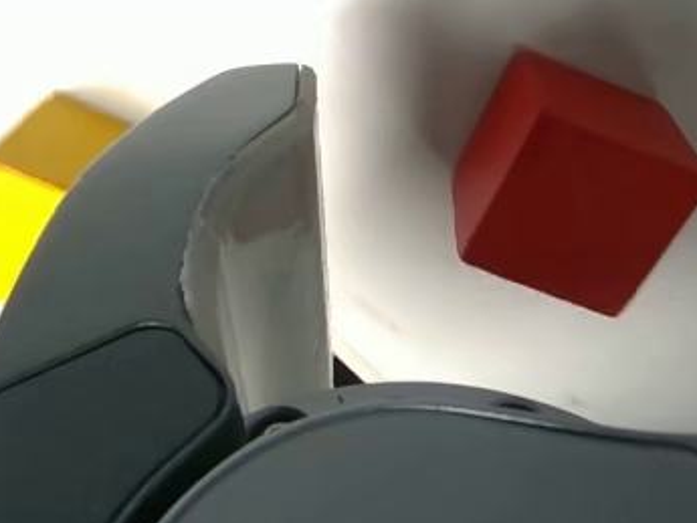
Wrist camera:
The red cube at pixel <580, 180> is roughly 5.3 centimetres across.
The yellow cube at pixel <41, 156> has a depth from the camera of 19.1 centimetres.
